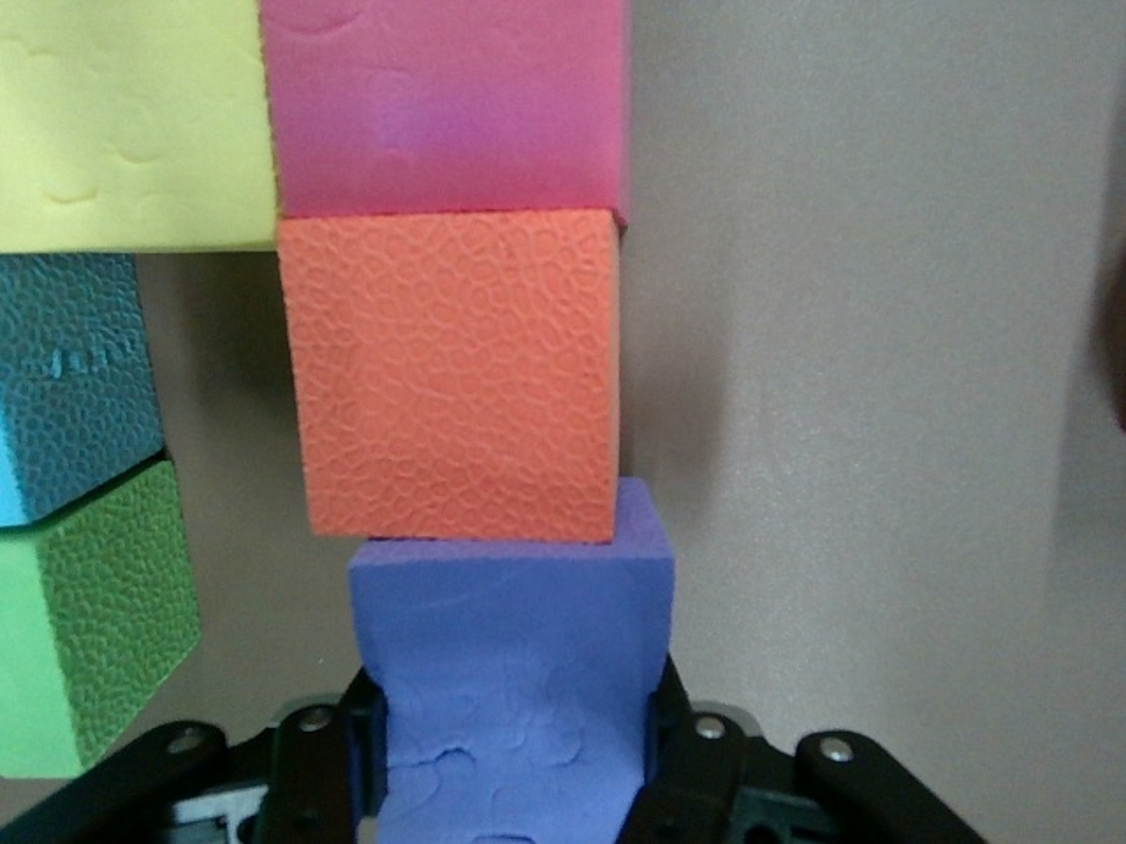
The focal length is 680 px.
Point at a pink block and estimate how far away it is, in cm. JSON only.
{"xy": [438, 106], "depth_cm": 11.2}
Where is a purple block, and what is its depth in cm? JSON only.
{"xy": [512, 660], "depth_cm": 12.6}
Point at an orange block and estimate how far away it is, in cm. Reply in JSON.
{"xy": [454, 378], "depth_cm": 12.0}
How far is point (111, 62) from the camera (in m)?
0.116
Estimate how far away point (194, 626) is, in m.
0.210
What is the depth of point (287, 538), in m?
0.201
